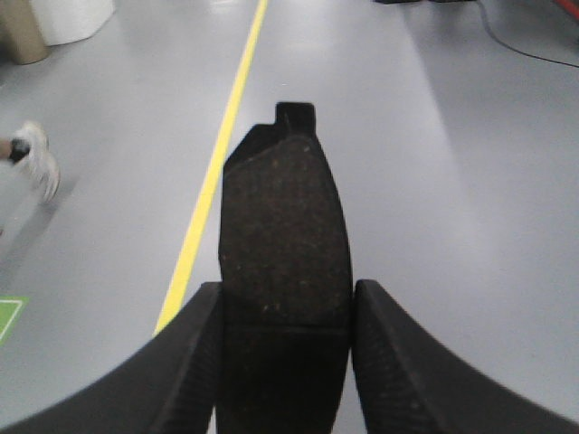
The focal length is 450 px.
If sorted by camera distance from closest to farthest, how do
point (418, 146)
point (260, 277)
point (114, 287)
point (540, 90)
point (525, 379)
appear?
point (260, 277)
point (525, 379)
point (114, 287)
point (418, 146)
point (540, 90)

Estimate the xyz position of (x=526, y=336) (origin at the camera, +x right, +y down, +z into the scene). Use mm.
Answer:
(618, 351, 1177)

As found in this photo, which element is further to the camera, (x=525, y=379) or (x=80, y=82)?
(x=80, y=82)

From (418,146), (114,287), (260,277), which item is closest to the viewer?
(260,277)

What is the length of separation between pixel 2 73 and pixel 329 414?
3.289m

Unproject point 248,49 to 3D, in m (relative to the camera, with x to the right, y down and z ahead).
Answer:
(-0.250, -0.937, 2.733)

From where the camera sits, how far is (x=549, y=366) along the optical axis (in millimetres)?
1112

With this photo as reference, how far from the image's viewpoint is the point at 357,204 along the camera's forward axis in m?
1.613

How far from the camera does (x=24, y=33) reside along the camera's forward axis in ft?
8.943

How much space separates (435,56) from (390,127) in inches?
30.88

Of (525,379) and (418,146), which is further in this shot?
(418,146)

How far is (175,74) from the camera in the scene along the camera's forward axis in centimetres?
254.0

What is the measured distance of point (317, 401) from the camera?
0.390 ft

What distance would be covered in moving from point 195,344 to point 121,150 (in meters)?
2.046

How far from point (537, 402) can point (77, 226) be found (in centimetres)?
151.3

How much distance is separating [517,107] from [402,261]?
1.108m

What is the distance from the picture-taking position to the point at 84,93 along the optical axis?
246.2 centimetres

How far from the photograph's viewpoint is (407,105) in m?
2.111

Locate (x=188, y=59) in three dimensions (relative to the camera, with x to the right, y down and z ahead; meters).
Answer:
(-0.603, -0.861, 2.688)

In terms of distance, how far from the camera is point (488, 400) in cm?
7.3

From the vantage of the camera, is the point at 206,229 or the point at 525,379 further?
the point at 206,229

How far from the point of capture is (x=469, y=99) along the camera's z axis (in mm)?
2113

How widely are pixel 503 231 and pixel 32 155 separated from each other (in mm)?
1681
